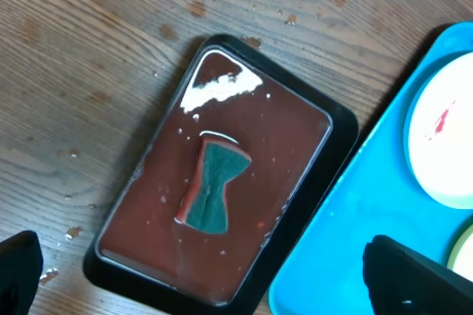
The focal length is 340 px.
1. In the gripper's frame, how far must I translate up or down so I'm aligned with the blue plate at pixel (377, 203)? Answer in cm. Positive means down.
18
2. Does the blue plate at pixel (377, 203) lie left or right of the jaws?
right
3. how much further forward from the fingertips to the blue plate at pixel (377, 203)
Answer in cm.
25
